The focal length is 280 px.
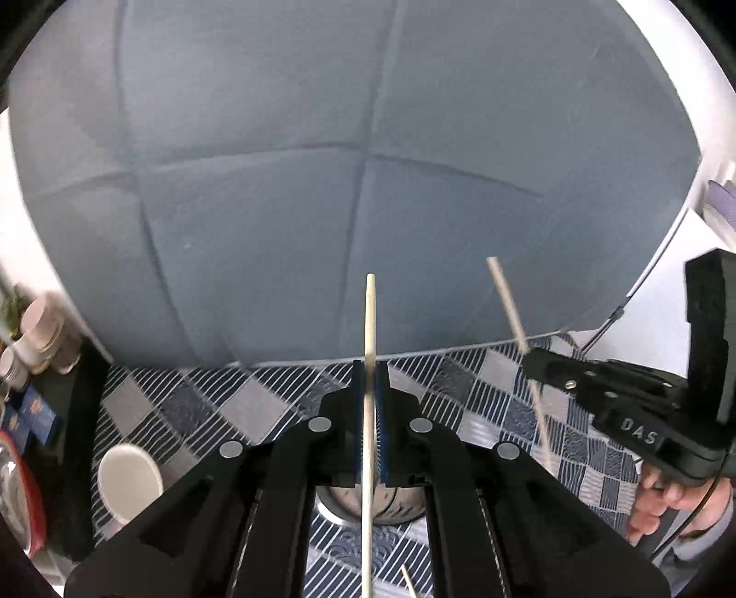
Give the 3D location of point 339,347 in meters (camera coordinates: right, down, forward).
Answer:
(-0.038, 0.067, 0.399)

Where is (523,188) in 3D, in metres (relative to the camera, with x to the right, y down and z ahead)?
(0.165, -0.117, 0.249)

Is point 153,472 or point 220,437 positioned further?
point 220,437

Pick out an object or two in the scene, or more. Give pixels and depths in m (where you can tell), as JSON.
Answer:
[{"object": "chopstick", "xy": [369, 322]}, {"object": "holder", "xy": [375, 504]}, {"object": "counter", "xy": [276, 405], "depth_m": 0.362}]

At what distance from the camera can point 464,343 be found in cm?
47.7

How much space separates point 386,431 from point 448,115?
0.225m

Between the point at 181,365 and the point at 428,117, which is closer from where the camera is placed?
the point at 428,117

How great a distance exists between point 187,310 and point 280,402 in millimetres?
179

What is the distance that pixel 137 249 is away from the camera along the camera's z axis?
0.687 feet

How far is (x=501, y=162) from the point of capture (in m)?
0.224

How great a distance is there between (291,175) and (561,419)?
0.590 metres

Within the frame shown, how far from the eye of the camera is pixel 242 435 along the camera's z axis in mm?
320

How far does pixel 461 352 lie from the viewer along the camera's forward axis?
48.9 centimetres

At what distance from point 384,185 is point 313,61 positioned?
0.119m

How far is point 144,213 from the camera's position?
187mm

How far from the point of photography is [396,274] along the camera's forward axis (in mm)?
309

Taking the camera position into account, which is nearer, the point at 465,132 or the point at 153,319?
the point at 465,132

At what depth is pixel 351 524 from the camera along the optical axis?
266mm
